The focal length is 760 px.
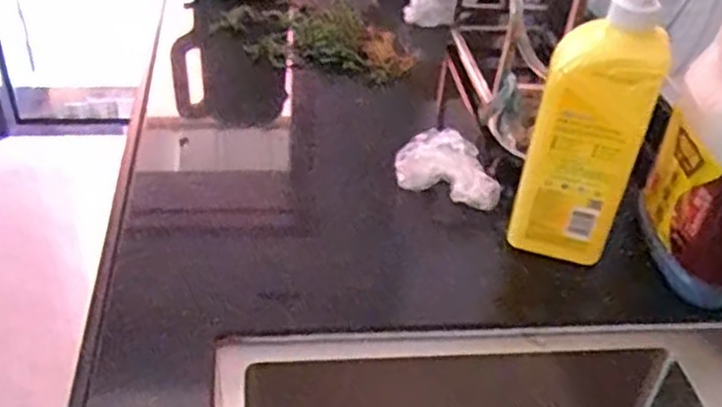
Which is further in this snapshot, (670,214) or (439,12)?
(439,12)

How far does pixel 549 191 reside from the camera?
0.665 m

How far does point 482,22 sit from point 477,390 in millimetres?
584

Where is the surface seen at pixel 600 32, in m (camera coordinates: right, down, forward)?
(0.186, -0.133, 0.596)

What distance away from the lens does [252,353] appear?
0.605 m

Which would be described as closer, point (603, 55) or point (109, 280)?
point (603, 55)

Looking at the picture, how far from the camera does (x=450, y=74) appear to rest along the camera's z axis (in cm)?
111.7

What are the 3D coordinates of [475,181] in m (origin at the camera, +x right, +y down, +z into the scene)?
(0.112, -0.022, 0.750)

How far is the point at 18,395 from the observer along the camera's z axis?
1.535 meters

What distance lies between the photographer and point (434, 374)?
2.104 feet

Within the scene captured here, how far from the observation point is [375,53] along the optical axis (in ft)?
3.209

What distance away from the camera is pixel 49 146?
2107 mm

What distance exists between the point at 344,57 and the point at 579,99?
42.6 cm

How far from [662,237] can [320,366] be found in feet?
1.081

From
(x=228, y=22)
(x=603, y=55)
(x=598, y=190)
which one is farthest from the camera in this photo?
(x=228, y=22)

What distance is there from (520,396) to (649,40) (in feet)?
1.030

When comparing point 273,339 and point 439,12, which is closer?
point 273,339

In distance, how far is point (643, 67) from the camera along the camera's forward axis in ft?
1.906

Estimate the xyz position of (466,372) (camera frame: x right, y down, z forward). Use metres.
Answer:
(0.089, 0.142, 0.645)

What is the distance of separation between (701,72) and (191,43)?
719 millimetres

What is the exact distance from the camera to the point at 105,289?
0.656m

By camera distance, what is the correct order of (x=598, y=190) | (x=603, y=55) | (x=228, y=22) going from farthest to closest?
(x=228, y=22), (x=598, y=190), (x=603, y=55)

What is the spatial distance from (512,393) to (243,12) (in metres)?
0.672
